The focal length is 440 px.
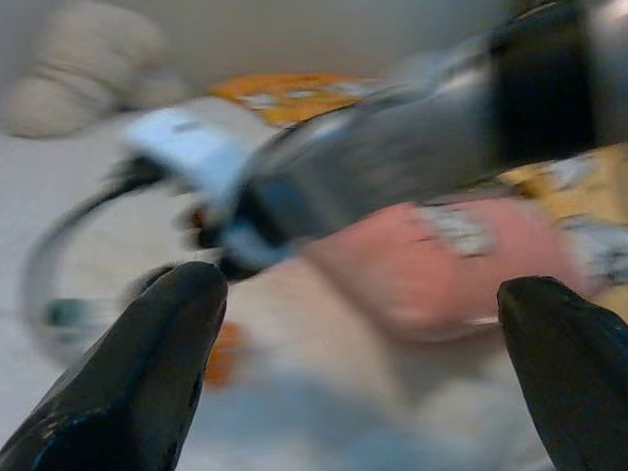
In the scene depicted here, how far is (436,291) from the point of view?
374 mm

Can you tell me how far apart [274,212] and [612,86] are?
0.16 m

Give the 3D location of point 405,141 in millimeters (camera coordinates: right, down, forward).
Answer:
(39, -40, 187)

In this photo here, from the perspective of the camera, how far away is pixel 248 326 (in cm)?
47.2

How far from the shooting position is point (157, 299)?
0.08 m

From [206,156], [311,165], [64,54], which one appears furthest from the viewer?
[64,54]

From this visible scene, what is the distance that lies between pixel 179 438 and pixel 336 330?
1.296 ft

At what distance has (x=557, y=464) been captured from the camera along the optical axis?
0.262 feet

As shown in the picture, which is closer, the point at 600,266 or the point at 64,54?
the point at 600,266

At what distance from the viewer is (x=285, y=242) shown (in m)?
0.25

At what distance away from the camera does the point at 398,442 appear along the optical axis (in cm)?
38.8

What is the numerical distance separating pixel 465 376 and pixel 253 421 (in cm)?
21.2

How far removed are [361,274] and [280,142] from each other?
242 millimetres

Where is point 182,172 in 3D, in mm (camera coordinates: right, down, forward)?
(-71, -34, 241)

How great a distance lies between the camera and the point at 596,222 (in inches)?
24.08

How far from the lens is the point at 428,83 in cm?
17.7

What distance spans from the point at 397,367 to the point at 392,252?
11.9 centimetres

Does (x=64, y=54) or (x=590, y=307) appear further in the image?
(x=64, y=54)

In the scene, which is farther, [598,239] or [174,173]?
[598,239]

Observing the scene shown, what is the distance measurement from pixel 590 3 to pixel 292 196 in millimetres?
144

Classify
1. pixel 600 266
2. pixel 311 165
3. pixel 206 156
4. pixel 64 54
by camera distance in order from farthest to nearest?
pixel 64 54
pixel 600 266
pixel 206 156
pixel 311 165

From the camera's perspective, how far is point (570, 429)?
0.244 feet

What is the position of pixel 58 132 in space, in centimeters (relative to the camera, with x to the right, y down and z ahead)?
(-55.6, -22.4, 96.3)
